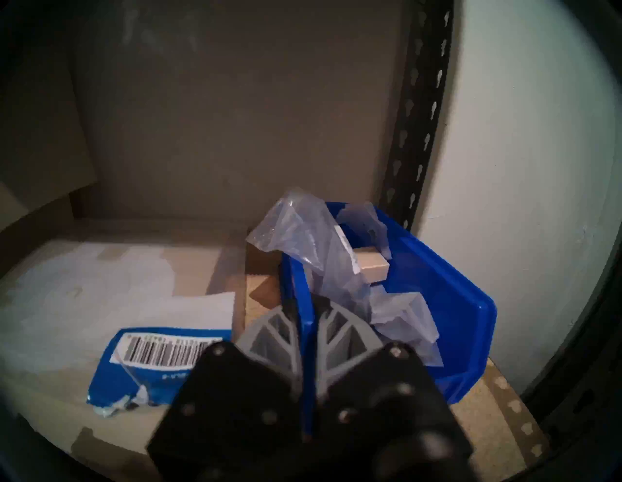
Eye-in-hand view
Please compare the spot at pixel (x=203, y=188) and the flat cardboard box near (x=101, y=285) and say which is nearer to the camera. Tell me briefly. Closer: the flat cardboard box near (x=101, y=285)
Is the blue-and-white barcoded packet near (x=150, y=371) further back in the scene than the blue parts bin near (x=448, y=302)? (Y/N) N.
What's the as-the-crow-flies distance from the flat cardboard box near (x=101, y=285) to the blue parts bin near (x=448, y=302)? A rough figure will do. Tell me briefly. Roughly 9 inches.
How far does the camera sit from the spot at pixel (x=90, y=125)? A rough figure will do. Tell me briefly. 10 inches from the camera.
